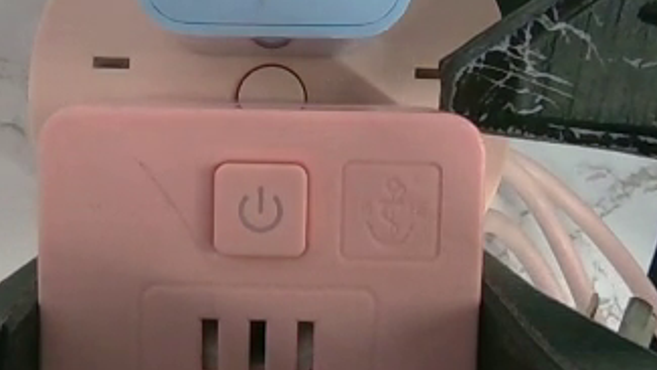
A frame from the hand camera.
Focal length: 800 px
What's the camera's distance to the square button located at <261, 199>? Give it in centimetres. 10.1 cm.
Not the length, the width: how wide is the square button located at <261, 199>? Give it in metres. About 0.012 m.
